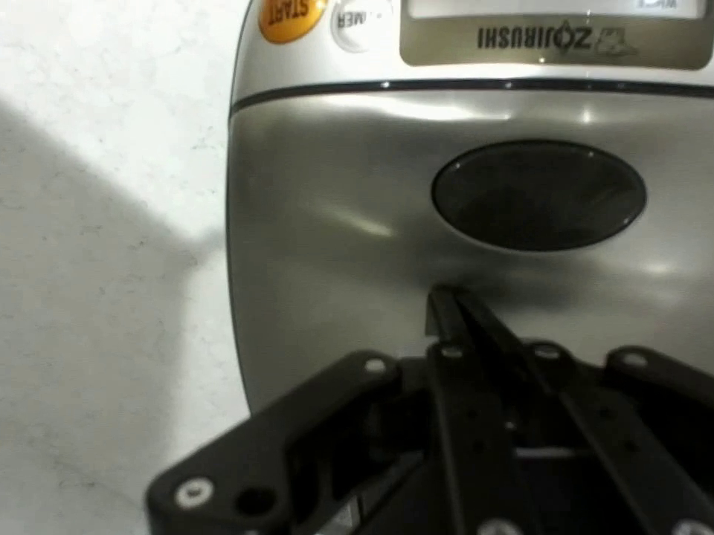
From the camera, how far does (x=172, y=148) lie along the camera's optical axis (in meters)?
0.379

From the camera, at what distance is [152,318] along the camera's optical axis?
1.519ft

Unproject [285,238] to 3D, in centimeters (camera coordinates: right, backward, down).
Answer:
(-2.5, -19.1, -1.0)

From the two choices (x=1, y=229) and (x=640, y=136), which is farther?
(x=1, y=229)

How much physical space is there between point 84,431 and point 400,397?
535mm

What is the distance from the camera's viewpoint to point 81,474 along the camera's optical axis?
589mm

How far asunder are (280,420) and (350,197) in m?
0.090

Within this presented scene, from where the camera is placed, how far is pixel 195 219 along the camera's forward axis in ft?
1.335

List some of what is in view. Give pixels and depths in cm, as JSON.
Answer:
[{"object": "dark oval button", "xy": [540, 195], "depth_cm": 16.3}, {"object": "lid", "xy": [326, 282], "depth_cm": 19.4}]

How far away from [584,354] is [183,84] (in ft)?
0.967

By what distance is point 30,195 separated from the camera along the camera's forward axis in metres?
0.416

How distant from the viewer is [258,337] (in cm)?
22.1

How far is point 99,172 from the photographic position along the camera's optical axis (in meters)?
0.397

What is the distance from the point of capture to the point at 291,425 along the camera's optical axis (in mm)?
99

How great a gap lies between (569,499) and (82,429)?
57.4 cm

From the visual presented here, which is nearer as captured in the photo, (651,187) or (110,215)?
(651,187)

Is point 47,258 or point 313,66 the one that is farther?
point 47,258

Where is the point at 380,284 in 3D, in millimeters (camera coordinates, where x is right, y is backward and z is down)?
(8, -189, 6)
